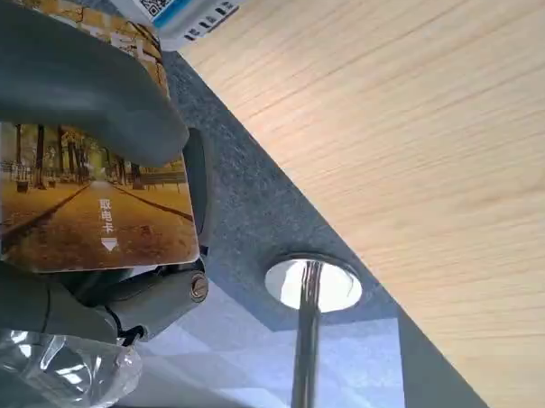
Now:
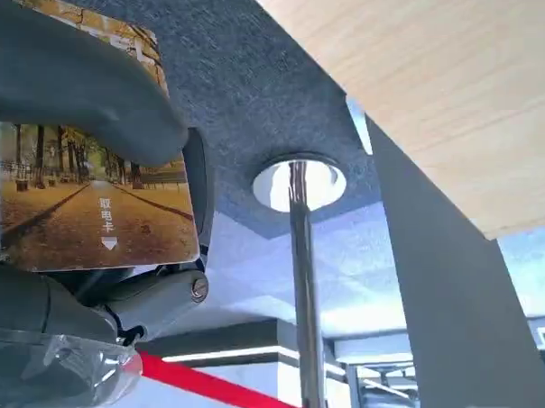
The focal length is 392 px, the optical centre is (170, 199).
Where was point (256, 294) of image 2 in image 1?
[250, 385]
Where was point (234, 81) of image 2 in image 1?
[263, 173]
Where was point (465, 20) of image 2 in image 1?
[510, 246]
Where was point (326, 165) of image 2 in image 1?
[343, 270]
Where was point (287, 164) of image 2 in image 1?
[304, 262]
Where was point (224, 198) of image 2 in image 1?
[233, 279]
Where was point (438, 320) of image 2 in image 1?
out of view
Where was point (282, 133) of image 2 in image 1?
[303, 231]
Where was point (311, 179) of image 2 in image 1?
[326, 282]
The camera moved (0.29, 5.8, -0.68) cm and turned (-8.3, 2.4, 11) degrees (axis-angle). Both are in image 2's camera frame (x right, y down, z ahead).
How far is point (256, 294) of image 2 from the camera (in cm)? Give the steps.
Match in image 1: (250, 385)
Lens distortion: small
With the camera's turn undone = (250, 385) rotated by (8.3, -2.4, -11) degrees = (256, 303)
Disparity in y = 303 - 294 = 9 px, too small to triangulate
Estimated depth ≈ 243.4 cm
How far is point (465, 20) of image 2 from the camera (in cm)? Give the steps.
Match in image 1: (510, 246)
Lens distortion: small
With the camera's turn undone = (510, 246) rotated by (8.3, -2.4, -11) degrees = (481, 127)
Disparity in y = 127 - 20 = 107 px
Pixels from centre = 127 - 199 = -72 px
Depth = (focal length * move down - pixels from centre * move ahead) / disparity = (392 * 5.8 - (-72) * (-0.68)) / 107 = (2273.6 - 48.96) / 107 = 2224.64 / 107 = 20.8 cm
